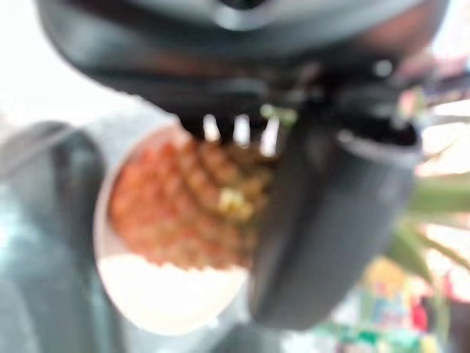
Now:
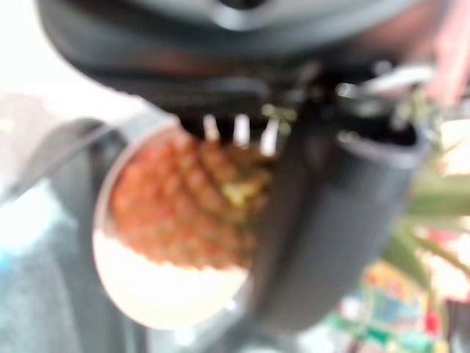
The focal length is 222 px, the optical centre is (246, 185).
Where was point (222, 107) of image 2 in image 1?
on the gripper
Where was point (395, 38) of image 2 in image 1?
on the gripper
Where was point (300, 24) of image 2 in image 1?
on the gripper
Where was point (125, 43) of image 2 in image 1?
on the gripper
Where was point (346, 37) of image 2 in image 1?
on the gripper
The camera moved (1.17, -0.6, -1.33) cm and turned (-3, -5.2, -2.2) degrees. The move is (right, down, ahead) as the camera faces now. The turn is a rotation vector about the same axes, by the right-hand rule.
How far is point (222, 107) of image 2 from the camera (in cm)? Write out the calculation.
Same point in image 1: it moves with the camera, so can't triangulate
Estimated depth ≈ 7.3 cm
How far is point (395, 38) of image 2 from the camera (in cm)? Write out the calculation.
Same point in image 1: it moves with the camera, so can't triangulate
Estimated depth ≈ 4.3 cm
